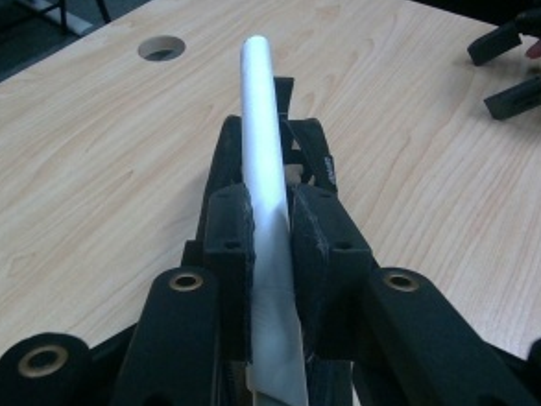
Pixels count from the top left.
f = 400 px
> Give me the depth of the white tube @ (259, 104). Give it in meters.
That's 0.156 meters.
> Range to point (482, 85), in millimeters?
It's 393 millimeters away.
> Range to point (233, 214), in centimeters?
Its depth is about 9.0 centimeters.
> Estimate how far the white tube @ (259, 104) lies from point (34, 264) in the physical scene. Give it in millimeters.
Roughly 192 millimeters in a straight line.
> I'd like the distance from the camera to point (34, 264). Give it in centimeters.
About 24.7 centimeters from the camera.
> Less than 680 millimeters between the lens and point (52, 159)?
Yes.
